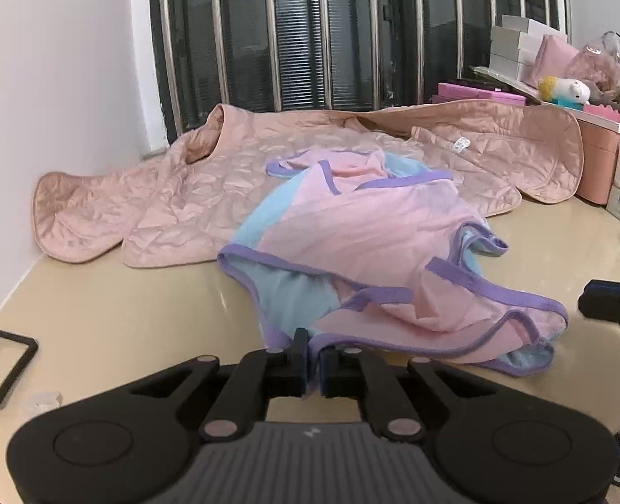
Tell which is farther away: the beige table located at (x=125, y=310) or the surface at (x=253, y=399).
The beige table located at (x=125, y=310)

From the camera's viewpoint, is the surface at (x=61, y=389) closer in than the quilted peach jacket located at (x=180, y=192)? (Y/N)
Y

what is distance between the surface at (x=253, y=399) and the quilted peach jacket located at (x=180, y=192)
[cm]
41.6 centimetres

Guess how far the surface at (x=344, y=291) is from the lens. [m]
0.221 metres

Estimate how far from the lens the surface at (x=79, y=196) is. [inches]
17.5 inches

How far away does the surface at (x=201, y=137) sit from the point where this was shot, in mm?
617 millimetres

